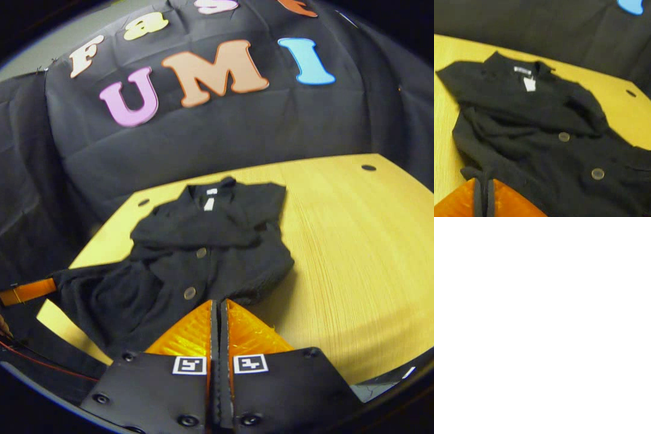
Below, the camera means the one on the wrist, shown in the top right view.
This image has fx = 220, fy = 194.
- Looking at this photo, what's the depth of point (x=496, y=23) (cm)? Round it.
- Close to 68 centimetres.
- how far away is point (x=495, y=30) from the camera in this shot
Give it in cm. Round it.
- 70 centimetres or so.
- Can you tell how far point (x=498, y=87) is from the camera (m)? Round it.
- 0.41 metres from the camera.
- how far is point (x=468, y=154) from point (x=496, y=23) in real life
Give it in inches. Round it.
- roughly 23 inches
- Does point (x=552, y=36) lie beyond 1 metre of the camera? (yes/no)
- no
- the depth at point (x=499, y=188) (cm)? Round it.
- Estimated at 13 centimetres.
